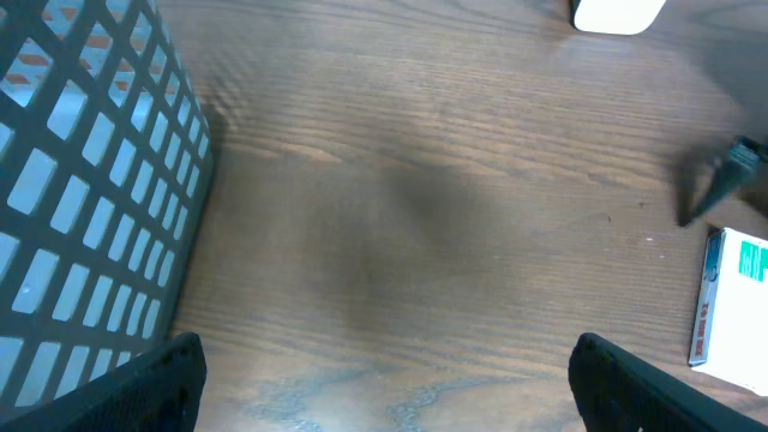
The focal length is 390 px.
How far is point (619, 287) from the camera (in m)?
0.33
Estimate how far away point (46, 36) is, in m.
0.16
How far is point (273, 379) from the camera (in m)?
0.30
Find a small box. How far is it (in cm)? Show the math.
Pixel: (729, 347)
Edges: (728, 228), (728, 381)
Apparent span = 381 - 228 = 153 px
Physical span ≈ 12.6 cm
Depth = focal length × physical span / apparent span = 390 × 12.6 / 153 = 32.1 cm
